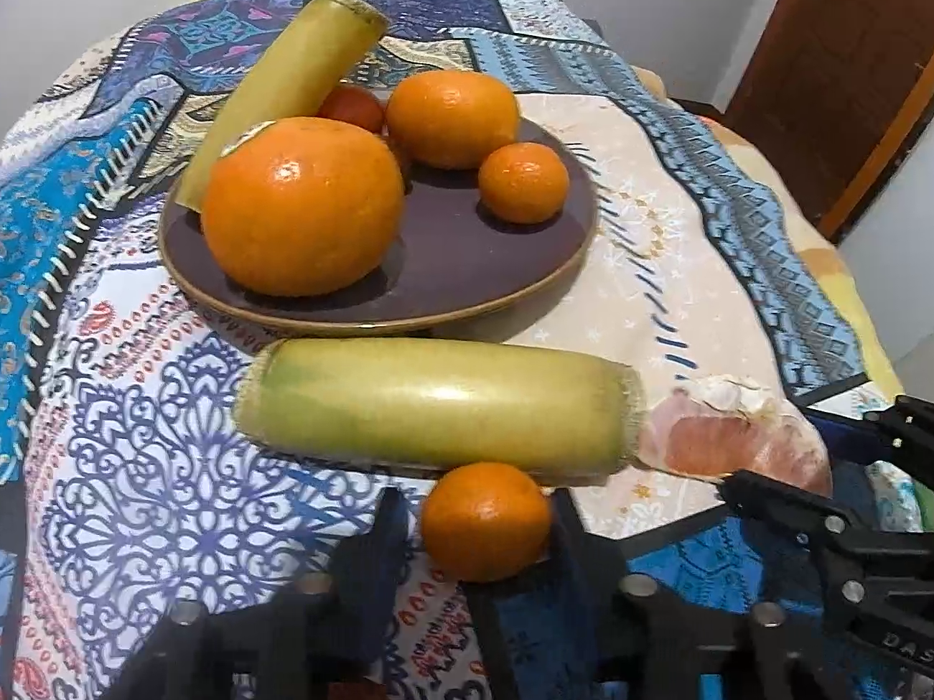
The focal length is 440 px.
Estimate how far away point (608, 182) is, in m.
0.215
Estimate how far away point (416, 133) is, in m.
0.167
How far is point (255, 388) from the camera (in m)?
0.107
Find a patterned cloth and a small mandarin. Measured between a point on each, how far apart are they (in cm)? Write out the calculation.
Patterned cloth: at (118, 471), depth ≈ 10.5 cm
Small mandarin: at (485, 520), depth ≈ 9.9 cm
Difference in the image plane ≈ 11.7 cm
Depth difference = 10.5 − 9.9 = 0.6 cm
Total distance = √(difference in the image plane² + depth difference²) = √(11.7² + 0.6²) = 11.7 cm
